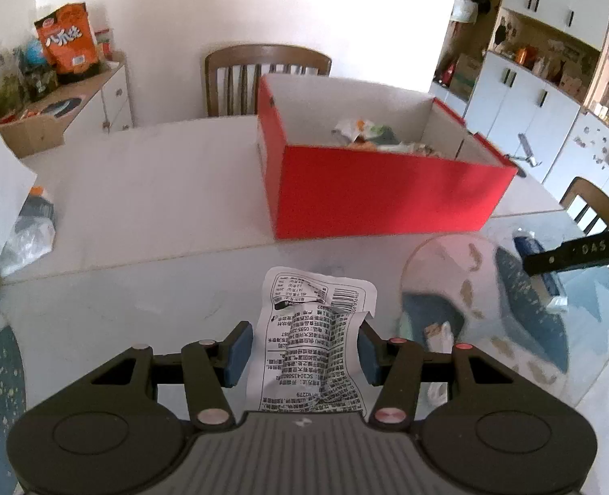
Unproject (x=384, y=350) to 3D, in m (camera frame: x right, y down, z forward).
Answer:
(0.028, 0.036, 0.099)

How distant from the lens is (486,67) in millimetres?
1861

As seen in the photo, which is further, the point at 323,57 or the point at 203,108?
the point at 203,108

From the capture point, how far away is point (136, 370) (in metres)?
0.072

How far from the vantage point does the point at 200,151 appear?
39.8 cm

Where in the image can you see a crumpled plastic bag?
(26, 240)

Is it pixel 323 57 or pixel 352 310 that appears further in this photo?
pixel 323 57

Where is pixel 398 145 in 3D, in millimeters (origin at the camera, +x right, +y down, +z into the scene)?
(108, -118, 323)

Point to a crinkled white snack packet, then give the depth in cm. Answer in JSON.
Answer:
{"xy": [317, 341], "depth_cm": 13.8}

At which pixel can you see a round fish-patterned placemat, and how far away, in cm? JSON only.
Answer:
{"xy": [478, 277], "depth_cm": 30.6}

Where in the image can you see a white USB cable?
(438, 337)

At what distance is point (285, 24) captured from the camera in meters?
0.862

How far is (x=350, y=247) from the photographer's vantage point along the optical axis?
30.8 cm

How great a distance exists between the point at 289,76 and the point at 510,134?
2334 millimetres

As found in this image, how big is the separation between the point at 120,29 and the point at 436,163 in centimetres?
107.8

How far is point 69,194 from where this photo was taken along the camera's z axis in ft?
1.020

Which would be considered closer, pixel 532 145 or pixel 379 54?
pixel 379 54

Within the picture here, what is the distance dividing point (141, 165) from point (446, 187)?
0.382 meters

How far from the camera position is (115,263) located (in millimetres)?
254

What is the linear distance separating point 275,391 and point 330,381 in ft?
0.084

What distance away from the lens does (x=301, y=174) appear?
243 millimetres

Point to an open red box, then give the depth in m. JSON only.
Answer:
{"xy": [386, 196], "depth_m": 0.279}
